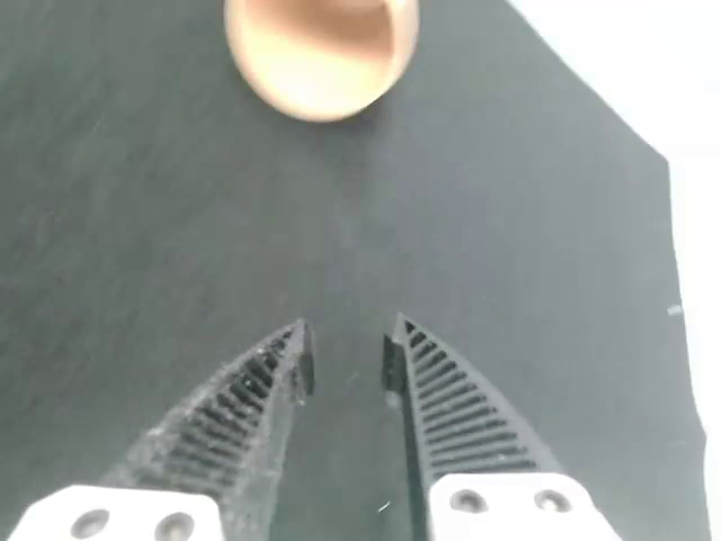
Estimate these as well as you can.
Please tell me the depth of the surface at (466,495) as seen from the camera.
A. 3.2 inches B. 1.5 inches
A
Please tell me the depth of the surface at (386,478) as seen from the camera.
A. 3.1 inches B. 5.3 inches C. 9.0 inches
C
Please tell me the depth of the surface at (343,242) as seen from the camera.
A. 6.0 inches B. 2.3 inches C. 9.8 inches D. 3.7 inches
C
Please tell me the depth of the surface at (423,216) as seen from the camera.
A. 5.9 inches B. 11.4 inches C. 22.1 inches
B
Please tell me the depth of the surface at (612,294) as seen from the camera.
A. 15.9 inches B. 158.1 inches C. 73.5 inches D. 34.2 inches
A
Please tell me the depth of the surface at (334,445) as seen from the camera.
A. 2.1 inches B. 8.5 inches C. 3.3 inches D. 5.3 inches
B
